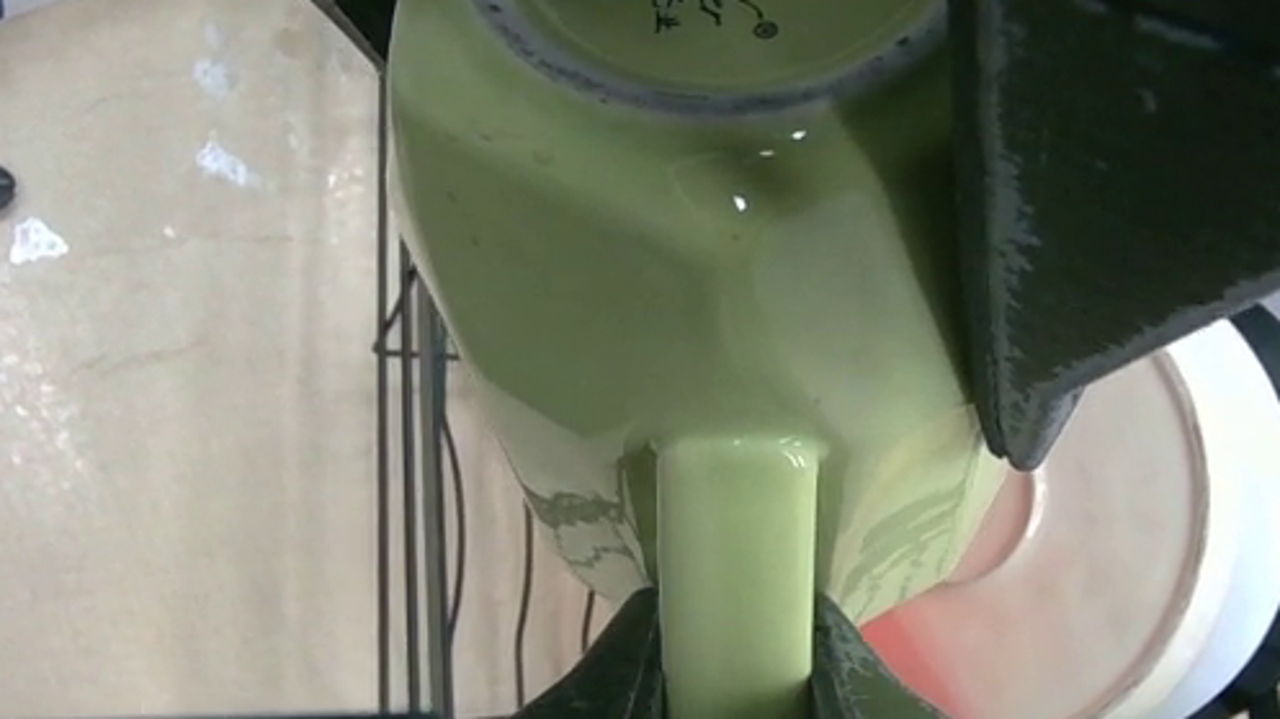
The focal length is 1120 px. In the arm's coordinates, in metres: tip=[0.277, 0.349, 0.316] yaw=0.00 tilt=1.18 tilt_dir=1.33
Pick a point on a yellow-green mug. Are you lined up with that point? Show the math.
Yellow-green mug: pixel (668, 86)
Spot straight below the gripper: (741, 602)
Offset right in the picture ≈ -0.042 m
Offset up in the picture ≈ 0.029 m
Picture right, in the arm's axes = (cos(yaw), sin(yaw)) = (cos(0.00), sin(0.00)) = (1.000, 0.000)
Picture up, in the arm's axes = (-sin(yaw), cos(yaw)) = (0.000, 1.000)
Move = offset right × picture right + offset up × picture up = -0.042 × (1.000, 0.000) + 0.029 × (0.000, 1.000) = (-0.042, 0.029) m
Goal = tip + move = (0.277, 0.349) + (-0.042, 0.029) = (0.235, 0.378) m
Length of the move = √((-0.042)² + 0.029²) = 0.051 m
Lined up (within 0.02 m)? 0.051 ≥ 0.02, so no
